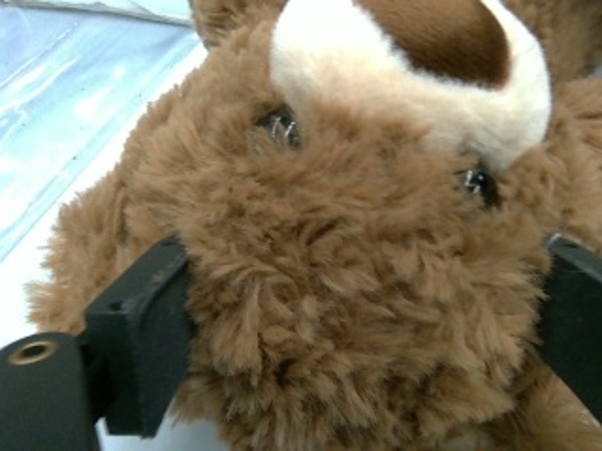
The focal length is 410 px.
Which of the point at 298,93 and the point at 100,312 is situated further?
the point at 298,93

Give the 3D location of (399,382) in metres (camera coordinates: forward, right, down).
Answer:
(0.078, 0.019, 0.030)

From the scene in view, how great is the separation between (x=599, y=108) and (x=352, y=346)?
99mm

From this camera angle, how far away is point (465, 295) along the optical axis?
77 mm

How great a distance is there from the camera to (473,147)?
81 millimetres

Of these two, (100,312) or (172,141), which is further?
(172,141)

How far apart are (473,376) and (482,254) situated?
24mm

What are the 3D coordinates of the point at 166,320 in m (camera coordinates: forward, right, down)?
(0.073, -0.023, 0.017)

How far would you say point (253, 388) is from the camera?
0.078 meters

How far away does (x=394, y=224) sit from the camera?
7.7cm

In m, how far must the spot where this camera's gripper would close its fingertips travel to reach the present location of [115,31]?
0.298

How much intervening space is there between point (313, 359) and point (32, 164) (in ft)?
0.768

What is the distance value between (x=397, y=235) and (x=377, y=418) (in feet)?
0.115

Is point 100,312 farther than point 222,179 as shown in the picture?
No

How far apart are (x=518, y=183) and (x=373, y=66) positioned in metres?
0.038

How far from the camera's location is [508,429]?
0.291 ft

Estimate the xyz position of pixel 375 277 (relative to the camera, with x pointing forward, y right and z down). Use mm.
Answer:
(76, 14, 10)

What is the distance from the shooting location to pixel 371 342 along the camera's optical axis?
77 mm

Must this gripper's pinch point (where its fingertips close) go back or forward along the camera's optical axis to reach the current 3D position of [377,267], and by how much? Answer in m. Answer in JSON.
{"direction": "back", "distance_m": 0.036}

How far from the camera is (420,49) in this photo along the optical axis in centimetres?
8.1

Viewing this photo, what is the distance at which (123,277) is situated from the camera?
0.073m

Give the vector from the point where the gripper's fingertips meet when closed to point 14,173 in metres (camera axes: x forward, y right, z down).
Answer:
(0.126, -0.177, -0.037)

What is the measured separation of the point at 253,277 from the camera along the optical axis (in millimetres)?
79

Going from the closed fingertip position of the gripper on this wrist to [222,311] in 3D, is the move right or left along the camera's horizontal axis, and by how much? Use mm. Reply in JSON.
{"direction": "left", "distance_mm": 32}

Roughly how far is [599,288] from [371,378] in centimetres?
4.4
